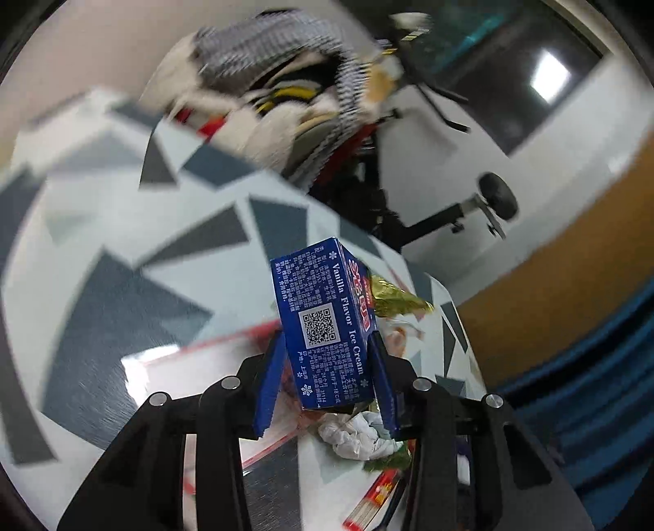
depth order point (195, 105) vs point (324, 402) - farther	point (195, 105)
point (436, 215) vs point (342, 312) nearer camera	point (342, 312)
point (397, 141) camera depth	1123 millimetres
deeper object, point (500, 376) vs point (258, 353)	point (500, 376)
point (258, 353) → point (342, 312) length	125 millimetres
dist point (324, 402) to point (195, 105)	672 millimetres
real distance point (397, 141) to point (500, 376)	1136 millimetres
